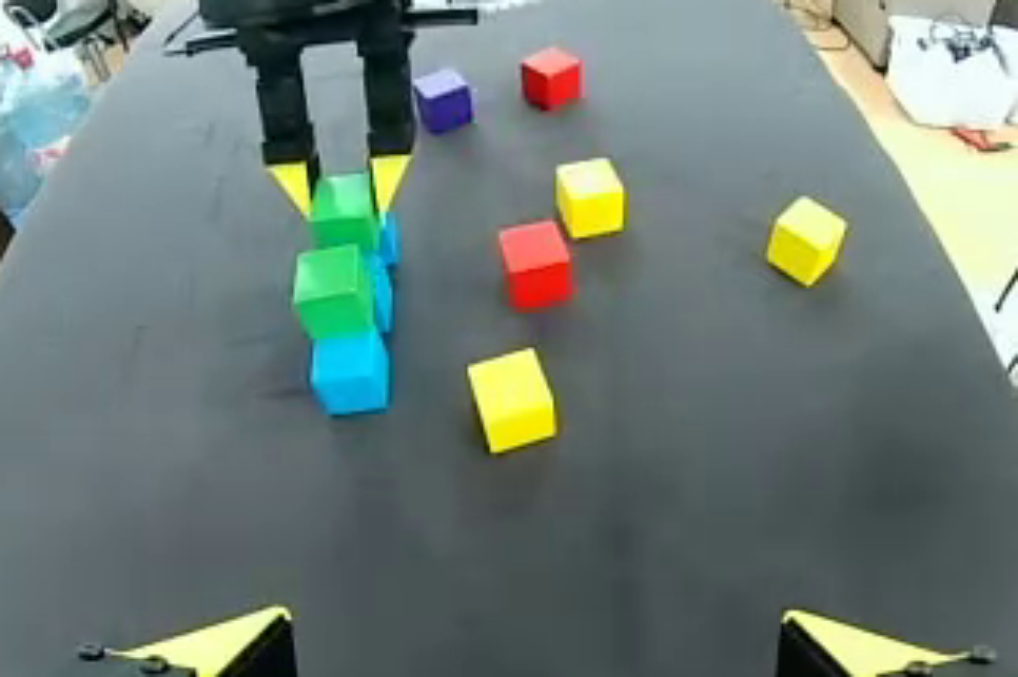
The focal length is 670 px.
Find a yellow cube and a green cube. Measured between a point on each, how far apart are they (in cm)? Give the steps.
Yellow cube: pixel (513, 397), depth ≈ 28.5 cm
Green cube: pixel (330, 283), depth ≈ 28.8 cm
Offset across the image ≈ 9.7 cm
Depth offset = 28.8 − 28.5 = 0.3 cm
Distance = √(offset across the image² + depth offset²) = √(9.7² + 0.3²) = 9.7 cm
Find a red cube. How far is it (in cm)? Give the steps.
Location: (535, 251)
Edge pixels: (529, 227), (545, 305)
Span in the image = √((545 − 529)² + (305 − 227)²) = 80 px
True span ≈ 4.0 cm
Depth = focal length × true span / span in the image = 670 × 4.0 / 80 = 33.5 cm
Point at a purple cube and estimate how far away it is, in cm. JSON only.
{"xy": [444, 96], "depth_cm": 41.3}
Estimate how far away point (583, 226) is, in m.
0.363
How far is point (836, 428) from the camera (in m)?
0.296
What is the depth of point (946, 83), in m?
1.517
